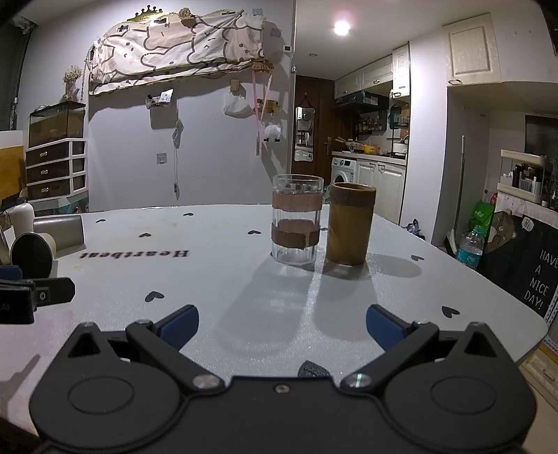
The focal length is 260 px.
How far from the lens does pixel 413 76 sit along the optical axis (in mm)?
1564

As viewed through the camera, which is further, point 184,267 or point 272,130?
point 272,130

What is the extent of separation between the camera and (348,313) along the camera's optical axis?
0.281 meters

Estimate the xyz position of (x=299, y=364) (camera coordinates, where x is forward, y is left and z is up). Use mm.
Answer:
(208, -12, -106)

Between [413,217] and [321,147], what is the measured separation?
1979 mm

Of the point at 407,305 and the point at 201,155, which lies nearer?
the point at 407,305

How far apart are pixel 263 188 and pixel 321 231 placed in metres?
0.859

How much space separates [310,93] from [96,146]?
9.574ft

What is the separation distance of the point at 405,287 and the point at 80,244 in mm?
603

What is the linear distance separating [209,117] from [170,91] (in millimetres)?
257

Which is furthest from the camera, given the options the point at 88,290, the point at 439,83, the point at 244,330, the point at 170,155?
the point at 439,83

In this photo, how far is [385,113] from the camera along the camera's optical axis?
2.708m

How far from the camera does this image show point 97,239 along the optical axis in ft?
1.485

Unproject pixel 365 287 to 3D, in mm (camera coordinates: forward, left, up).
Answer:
(334, -108, -61)

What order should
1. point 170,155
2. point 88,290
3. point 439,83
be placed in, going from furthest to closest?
point 439,83, point 170,155, point 88,290

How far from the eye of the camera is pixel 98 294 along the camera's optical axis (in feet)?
0.895

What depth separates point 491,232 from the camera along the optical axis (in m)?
1.185

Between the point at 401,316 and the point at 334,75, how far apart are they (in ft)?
11.439

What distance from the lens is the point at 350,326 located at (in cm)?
25.9

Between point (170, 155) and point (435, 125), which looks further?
point (435, 125)

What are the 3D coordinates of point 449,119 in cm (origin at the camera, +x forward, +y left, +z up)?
(133.4, -110.2, 81.8)

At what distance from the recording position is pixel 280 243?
0.393m

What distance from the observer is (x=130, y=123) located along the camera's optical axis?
1.071 meters
